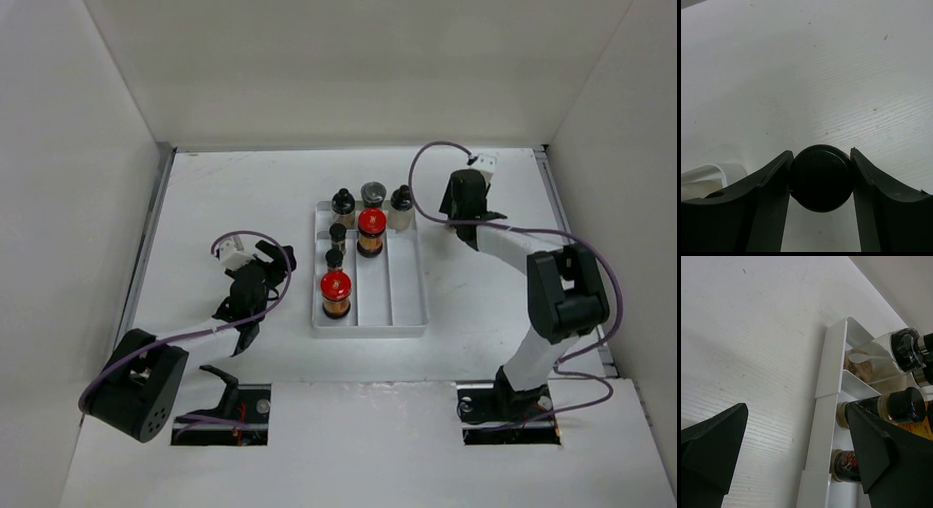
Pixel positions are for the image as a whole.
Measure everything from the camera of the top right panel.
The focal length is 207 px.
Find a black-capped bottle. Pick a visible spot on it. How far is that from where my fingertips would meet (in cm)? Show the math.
Where the fingertips would meet: at (821, 154), depth ≈ 14.9 cm
Black-capped bottle: at (819, 181), depth ≈ 11.9 cm
Forward = object depth - fingertip depth = 11.9 - 14.9 = -3.0 cm
Right of the fingertips ≈ 0.0 cm
Down from the fingertips ≈ 1.2 cm
Straight-line distance = √(forward² + right² + down²) = √((-3.0)² + 0.0² + 1.2²) = 3.2 cm
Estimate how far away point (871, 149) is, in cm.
22.8
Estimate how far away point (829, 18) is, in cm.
25.8
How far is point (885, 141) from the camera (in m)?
0.228
